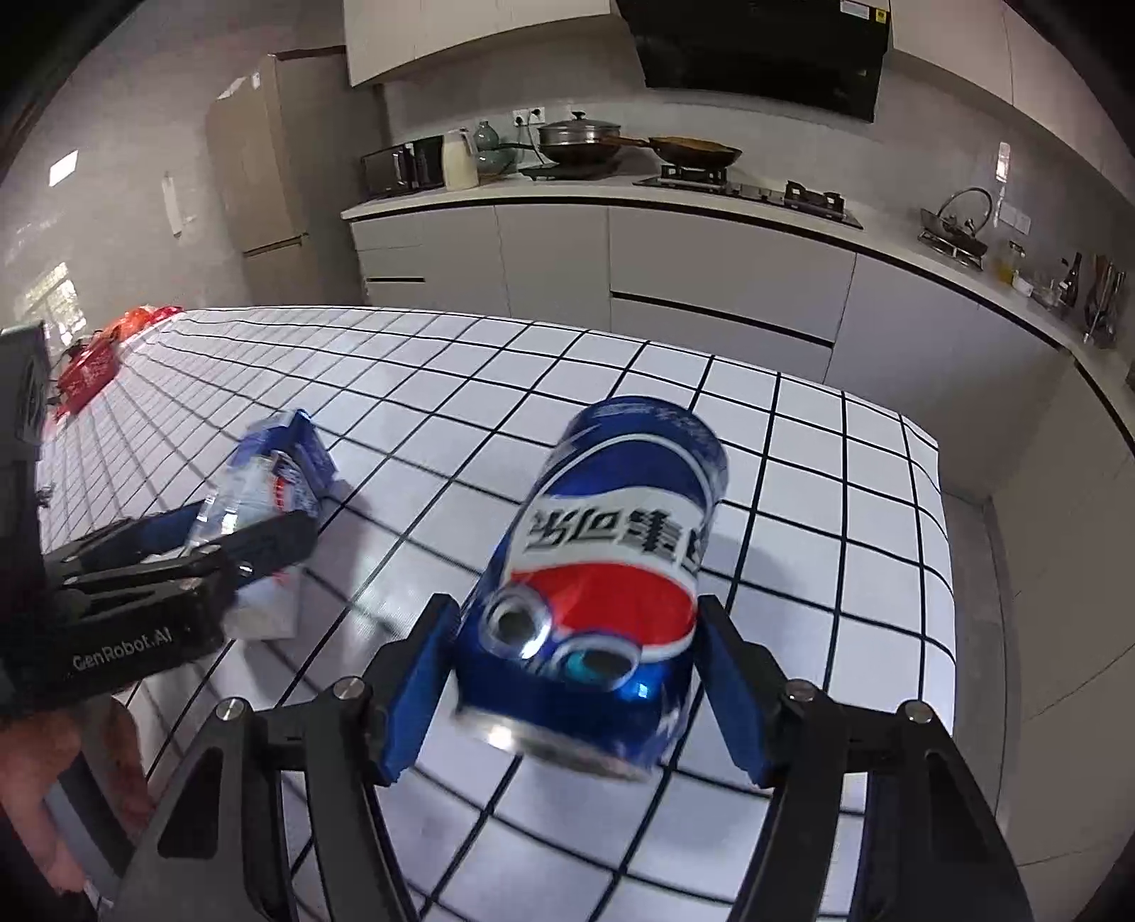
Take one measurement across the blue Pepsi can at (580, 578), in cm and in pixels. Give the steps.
Physical span ≈ 4.9 cm
Edges: (489, 563), (696, 598)
Span in the image = √((696 - 489)² + (598 - 563)²) = 210 px
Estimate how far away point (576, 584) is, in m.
0.086
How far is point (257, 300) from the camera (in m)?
1.841
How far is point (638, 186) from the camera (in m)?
1.067
